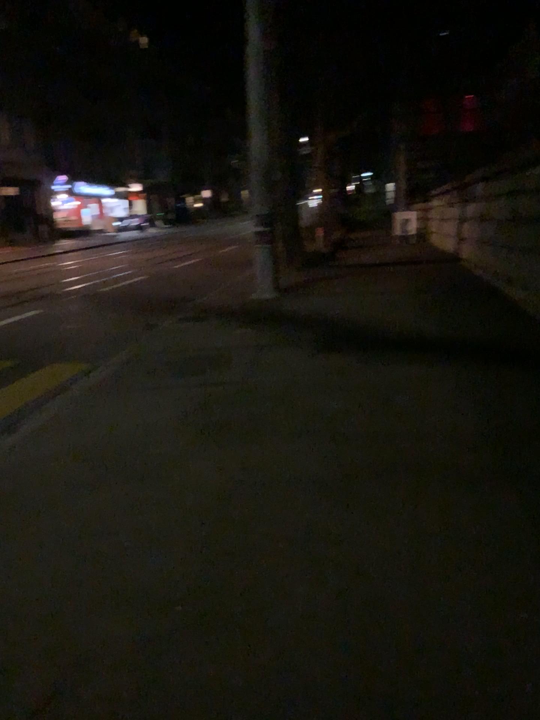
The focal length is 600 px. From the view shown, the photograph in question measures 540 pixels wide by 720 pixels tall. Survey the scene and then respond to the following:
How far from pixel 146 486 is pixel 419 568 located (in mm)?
1808

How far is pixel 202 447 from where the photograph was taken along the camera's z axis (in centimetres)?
431

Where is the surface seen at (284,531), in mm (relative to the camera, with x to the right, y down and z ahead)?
(78, 918, 3062)

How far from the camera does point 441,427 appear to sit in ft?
14.1

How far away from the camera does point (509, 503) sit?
10.4 feet

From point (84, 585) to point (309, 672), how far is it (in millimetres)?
1178

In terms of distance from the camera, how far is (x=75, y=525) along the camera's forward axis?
131 inches

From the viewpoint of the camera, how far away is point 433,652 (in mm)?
2146

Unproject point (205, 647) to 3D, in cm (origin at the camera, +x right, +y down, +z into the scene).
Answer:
(-24, 111, 226)

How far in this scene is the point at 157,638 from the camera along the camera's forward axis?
2322mm

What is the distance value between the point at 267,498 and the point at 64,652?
1.44 metres

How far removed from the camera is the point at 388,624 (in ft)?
7.57

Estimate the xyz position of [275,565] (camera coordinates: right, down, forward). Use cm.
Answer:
(3, 99, 277)

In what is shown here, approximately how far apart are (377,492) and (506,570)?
91 centimetres

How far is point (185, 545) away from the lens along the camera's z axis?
3.01 m

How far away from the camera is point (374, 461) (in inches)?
150
